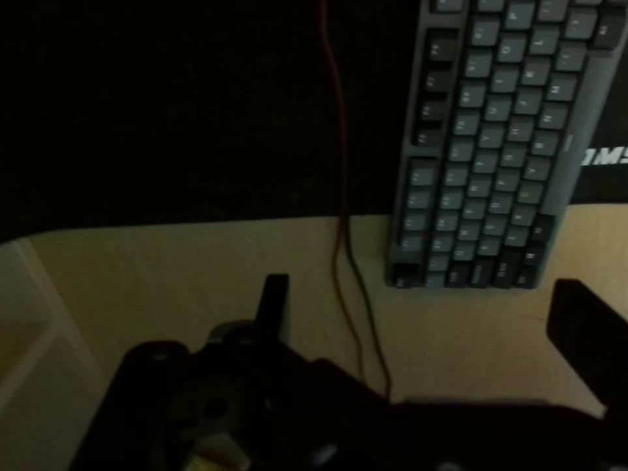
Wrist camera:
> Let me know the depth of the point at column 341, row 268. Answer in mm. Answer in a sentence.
The distance between the lens and the point at column 341, row 268 is 436 millimetres.
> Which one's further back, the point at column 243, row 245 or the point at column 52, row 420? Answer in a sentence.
Of the point at column 243, row 245 and the point at column 52, row 420, the more distant from the viewpoint is the point at column 52, row 420.
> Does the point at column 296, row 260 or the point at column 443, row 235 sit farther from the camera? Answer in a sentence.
As for the point at column 296, row 260 and the point at column 443, row 235, the farther away is the point at column 296, row 260.
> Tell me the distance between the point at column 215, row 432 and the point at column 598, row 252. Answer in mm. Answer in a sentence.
The real-world distance between the point at column 215, row 432 and the point at column 598, row 252 is approximately 384 millimetres.
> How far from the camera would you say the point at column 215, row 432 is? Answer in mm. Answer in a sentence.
Judging by eye, the point at column 215, row 432 is 116 millimetres from the camera.
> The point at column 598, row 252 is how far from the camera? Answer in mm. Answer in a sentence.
Measured from the camera, the point at column 598, row 252 is 394 millimetres away.
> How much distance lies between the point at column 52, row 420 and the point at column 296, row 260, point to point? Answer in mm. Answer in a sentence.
In the real scene, the point at column 52, row 420 and the point at column 296, row 260 are separated by 372 millimetres, point to point.
